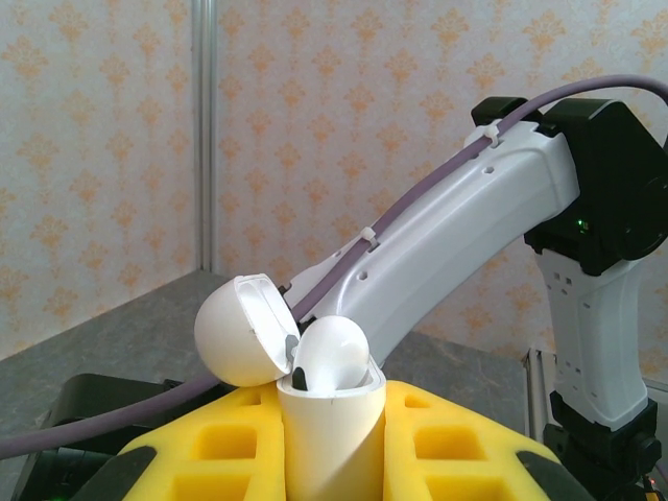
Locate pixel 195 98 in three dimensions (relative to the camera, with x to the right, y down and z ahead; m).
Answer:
(-0.278, -0.319, 0.853)

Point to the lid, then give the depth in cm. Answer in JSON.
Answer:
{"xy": [242, 329], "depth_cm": 7.0}

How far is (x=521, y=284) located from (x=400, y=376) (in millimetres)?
282

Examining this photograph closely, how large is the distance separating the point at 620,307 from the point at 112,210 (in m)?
0.756

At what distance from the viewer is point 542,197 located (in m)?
0.233

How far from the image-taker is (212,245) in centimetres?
96.7

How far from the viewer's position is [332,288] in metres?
0.223

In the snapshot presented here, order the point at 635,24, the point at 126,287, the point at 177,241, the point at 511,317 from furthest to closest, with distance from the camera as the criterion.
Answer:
the point at 177,241 → the point at 126,287 → the point at 511,317 → the point at 635,24

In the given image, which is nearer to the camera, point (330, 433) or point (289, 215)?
point (330, 433)

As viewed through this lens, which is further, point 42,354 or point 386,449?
point 42,354

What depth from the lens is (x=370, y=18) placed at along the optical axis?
708 millimetres

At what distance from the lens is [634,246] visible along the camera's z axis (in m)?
0.254

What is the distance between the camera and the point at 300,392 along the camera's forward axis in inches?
2.83

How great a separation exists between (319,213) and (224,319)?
0.781 m

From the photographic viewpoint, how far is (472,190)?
0.224 meters

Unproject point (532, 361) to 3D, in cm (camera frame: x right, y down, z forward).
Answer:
(35.5, 19.2, 71.1)

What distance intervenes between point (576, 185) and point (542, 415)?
0.468m

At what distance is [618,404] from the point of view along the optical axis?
1.205ft

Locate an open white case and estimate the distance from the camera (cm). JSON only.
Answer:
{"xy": [332, 450], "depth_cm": 6.9}
